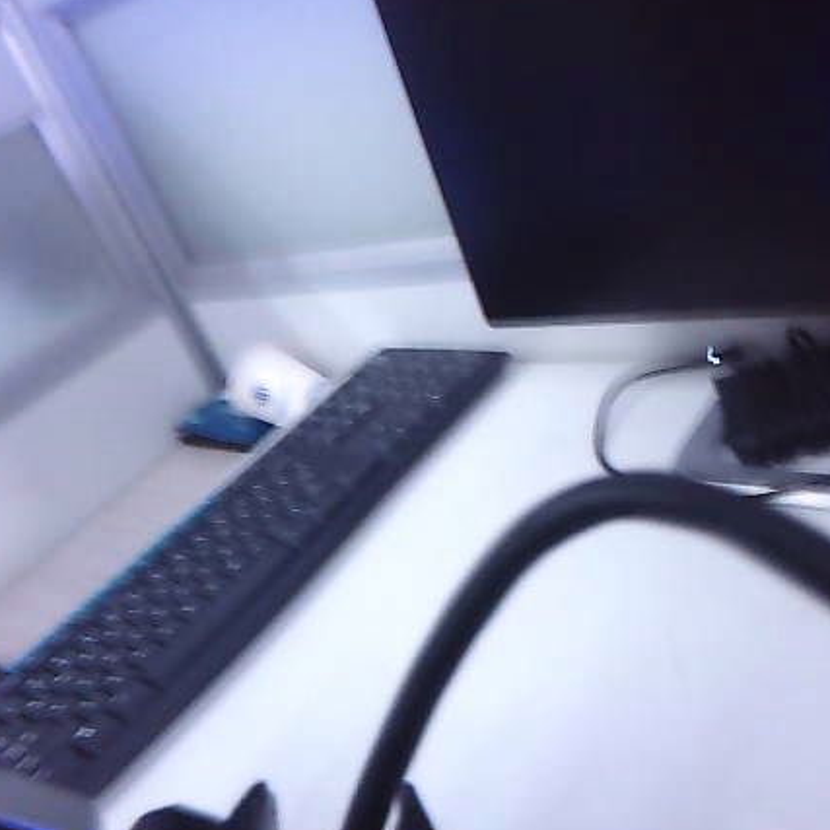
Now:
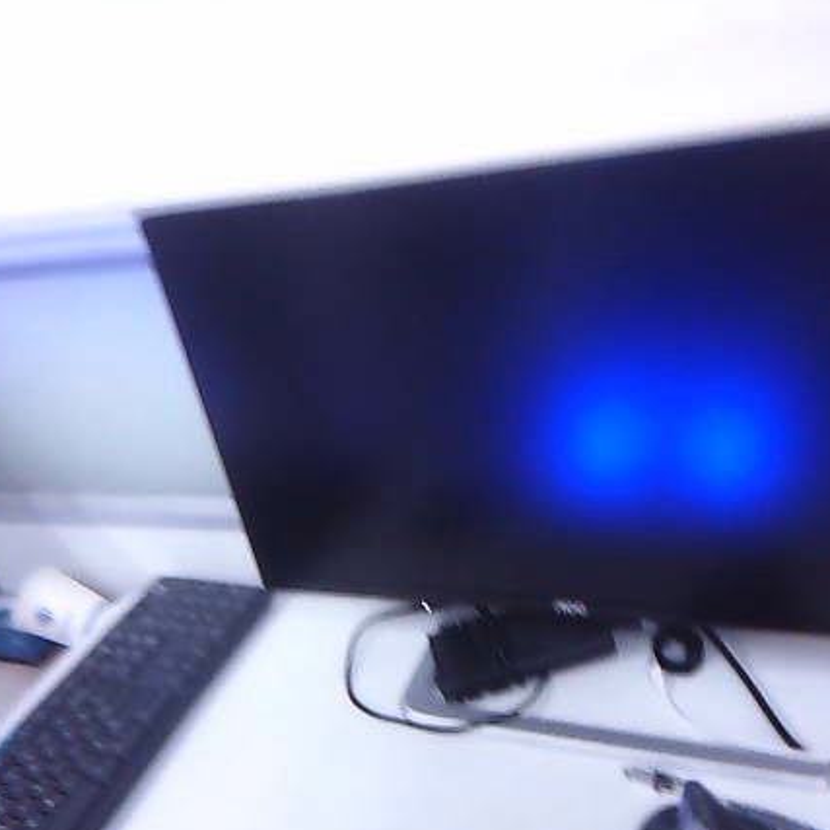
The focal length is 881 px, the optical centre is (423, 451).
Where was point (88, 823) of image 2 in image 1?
[274, 588]
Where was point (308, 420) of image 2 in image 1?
[531, 30]
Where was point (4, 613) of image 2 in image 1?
[229, 397]
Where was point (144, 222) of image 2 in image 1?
out of view
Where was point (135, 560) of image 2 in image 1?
[353, 330]
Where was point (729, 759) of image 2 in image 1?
out of view
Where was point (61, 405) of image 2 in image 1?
[261, 139]
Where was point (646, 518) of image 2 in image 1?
out of view
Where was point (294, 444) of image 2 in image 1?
[514, 78]
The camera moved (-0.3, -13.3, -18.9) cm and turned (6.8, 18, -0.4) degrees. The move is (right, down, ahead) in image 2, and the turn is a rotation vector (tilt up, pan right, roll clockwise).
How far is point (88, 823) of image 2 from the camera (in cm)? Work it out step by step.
Same point in image 1: (274, 588)
Lens distortion: small
Without the rotation = (274, 588) rotated by (-6.8, -18, 0.4) degrees = (-49, 719)
Parallax in x = -49 - 88 = -137 px
Pixels from centre = -49 - 423 = -472 px
Depth = (focal length * move right - pixels from centre * move ahead) / parallax = (881 * (-0.3) - (-472) * (-18.9)) / (-137) = (-264.3 - 8920.8) / (-137) = -9185.1 / (-137) = 67.0 cm
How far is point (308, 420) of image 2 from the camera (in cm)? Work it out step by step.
Same point in image 1: (531, 30)
Lens distortion: small
Without the rotation = (531, 30) rotated by (-6.8, -18, 0.4) degrees = (255, 149)
Parallax in y = 149 - 420 = -271 px
Pixels from centre = 149 - 451 = -302 px
Depth = (focal length * move down - pixels from centre * move ahead) / parallax = (881 * (-13.3) - (-302) * (-18.9)) / (-271) = (-11717.3 - 5707.8) / (-271) = -17425.1 / (-271) = 64.3 cm
